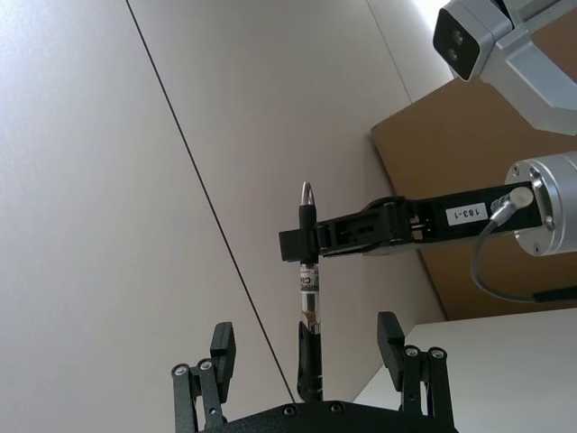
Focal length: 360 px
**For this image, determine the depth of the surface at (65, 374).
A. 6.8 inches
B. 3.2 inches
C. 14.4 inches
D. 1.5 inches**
C

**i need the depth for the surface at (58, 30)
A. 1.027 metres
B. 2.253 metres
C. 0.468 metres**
C

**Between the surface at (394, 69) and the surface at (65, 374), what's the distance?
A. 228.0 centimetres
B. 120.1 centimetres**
B

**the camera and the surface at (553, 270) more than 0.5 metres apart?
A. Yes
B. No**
A

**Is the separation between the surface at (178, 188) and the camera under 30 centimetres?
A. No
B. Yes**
A

